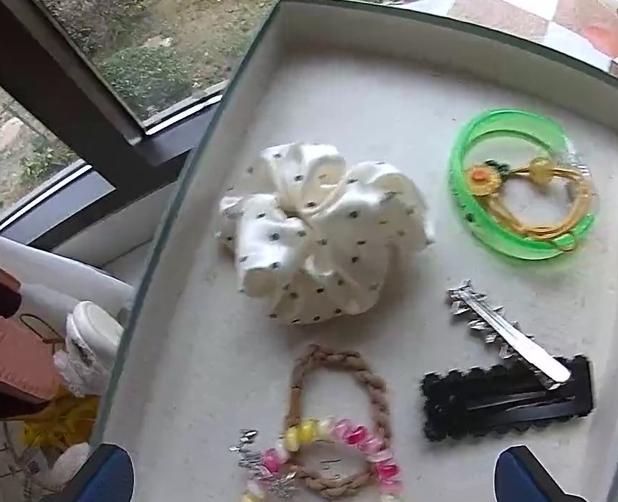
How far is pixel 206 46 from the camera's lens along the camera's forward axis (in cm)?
160.3

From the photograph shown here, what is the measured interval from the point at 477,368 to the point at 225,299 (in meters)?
0.115

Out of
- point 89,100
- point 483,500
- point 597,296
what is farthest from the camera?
point 89,100

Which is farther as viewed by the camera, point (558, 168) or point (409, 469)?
point (558, 168)

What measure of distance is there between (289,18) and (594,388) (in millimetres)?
245

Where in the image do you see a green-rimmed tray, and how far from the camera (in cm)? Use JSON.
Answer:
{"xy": [454, 30], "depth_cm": 20.2}

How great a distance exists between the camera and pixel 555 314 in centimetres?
17.4

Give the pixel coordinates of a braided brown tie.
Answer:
(372, 384)

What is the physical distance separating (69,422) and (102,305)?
8.52 inches

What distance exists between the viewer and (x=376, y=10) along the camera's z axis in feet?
0.681

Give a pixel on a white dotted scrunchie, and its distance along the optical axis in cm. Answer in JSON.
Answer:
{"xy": [323, 235], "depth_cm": 14.9}

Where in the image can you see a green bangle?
(472,207)

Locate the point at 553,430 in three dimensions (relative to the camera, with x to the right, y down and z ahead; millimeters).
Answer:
(108, 74, 158)

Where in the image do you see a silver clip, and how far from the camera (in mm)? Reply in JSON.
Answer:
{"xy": [511, 335], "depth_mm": 168}

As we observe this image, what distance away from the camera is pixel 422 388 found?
165 mm

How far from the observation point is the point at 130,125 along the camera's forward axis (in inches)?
25.52

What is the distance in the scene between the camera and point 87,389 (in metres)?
0.574

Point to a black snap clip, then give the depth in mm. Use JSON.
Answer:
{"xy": [507, 402], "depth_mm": 159}

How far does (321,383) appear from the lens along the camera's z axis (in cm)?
17.7

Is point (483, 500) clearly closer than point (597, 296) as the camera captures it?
Yes

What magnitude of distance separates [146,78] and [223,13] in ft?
1.410

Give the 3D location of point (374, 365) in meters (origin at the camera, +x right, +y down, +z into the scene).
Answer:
(0.027, 0.048, 0.177)

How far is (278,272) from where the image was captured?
15.5cm
